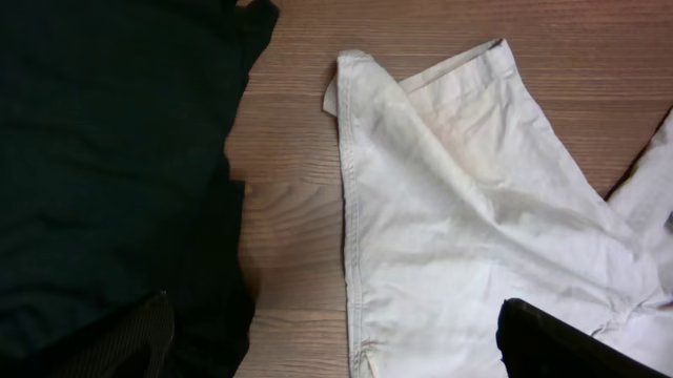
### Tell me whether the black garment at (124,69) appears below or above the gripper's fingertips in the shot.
Above.

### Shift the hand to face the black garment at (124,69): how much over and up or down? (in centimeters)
Left 19.1 cm / up 3.6 cm.

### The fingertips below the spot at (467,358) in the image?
No.

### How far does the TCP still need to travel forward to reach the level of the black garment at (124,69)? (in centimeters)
24.9 cm.

